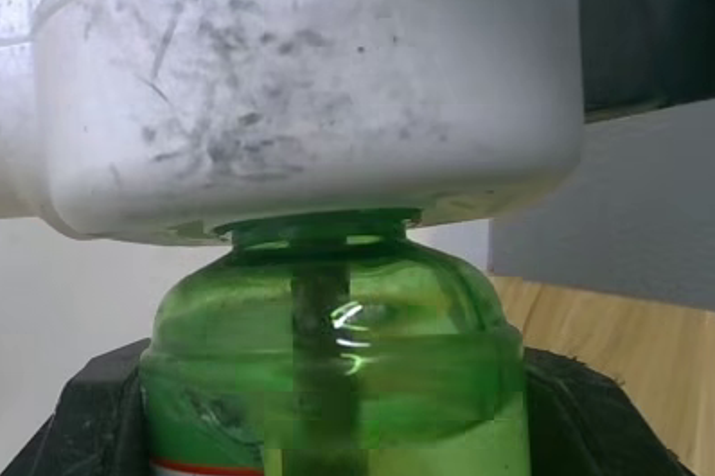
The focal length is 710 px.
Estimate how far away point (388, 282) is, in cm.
6.8
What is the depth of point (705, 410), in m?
0.360
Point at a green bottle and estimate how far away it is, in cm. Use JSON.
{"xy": [333, 372], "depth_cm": 6.5}
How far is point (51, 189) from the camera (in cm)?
6.7
